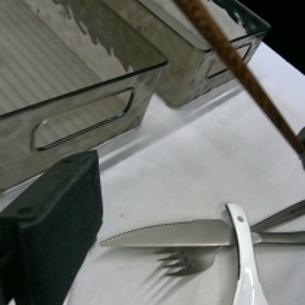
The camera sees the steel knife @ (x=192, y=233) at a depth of 23.8 centimeters.
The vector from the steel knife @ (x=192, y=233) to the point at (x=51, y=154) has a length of 11.8 centimeters.
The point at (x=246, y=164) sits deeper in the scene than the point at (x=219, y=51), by 22.4 centimeters.
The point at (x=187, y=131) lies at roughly 32.4 centimeters from the camera.
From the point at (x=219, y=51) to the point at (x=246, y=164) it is 24.1 centimeters.
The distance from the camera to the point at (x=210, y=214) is 26.8 centimeters.
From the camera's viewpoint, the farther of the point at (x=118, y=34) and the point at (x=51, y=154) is the point at (x=118, y=34).
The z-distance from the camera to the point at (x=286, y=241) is 26.3 centimeters.
